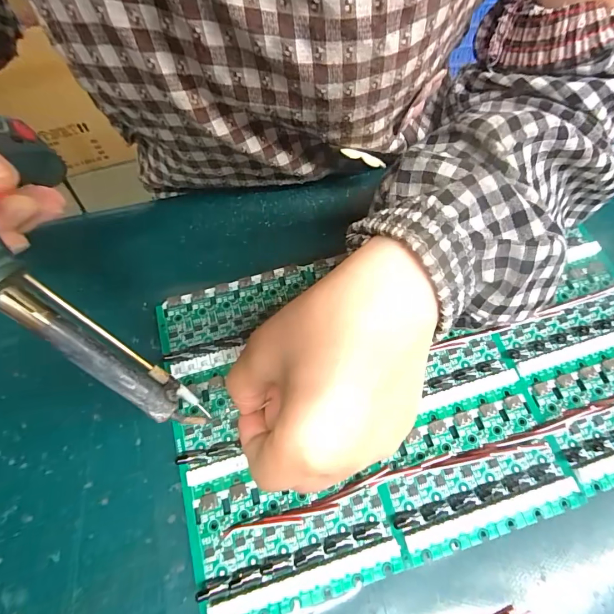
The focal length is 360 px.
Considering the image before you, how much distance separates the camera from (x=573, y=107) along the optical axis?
0.20 metres

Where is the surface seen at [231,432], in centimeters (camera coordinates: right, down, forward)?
(-4.3, 7.4, 20.8)

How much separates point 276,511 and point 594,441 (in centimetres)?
18.2

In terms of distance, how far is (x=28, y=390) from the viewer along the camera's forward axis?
9.00 inches

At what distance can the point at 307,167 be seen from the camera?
25.8 cm

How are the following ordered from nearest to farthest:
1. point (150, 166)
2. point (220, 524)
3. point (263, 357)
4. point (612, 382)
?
1. point (263, 357)
2. point (220, 524)
3. point (612, 382)
4. point (150, 166)

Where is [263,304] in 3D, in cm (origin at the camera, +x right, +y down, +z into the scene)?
(-2.9, -0.1, 24.5)

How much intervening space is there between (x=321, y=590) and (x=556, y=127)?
25.1 centimetres

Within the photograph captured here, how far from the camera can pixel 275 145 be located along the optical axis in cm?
23.5

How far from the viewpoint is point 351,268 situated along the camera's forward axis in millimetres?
148

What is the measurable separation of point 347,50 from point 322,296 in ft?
0.38

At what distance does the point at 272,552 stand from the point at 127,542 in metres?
0.08

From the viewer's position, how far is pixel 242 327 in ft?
0.78

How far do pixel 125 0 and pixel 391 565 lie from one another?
0.28m

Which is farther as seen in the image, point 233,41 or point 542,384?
point 542,384

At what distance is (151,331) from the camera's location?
0.797 ft

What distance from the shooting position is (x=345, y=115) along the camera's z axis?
0.20 metres

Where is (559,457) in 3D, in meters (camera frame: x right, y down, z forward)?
(0.141, 0.084, 0.189)

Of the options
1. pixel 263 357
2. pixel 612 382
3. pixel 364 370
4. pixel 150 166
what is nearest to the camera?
pixel 364 370

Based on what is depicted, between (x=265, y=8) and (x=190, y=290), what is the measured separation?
0.16 m

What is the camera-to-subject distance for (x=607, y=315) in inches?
8.96

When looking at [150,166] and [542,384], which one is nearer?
[542,384]

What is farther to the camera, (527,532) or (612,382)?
(612,382)
